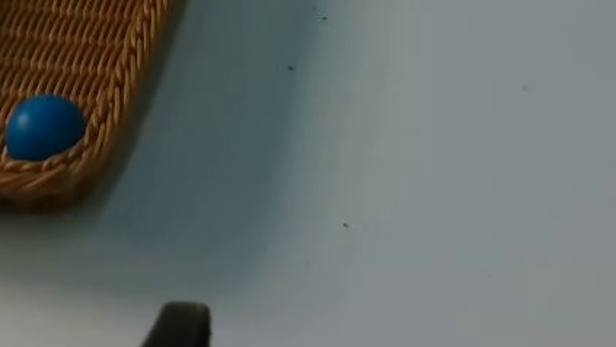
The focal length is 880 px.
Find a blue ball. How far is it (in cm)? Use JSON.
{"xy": [44, 126], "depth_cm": 45.3}
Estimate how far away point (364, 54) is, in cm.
53.5
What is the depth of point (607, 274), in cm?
42.9
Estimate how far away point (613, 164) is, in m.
0.470
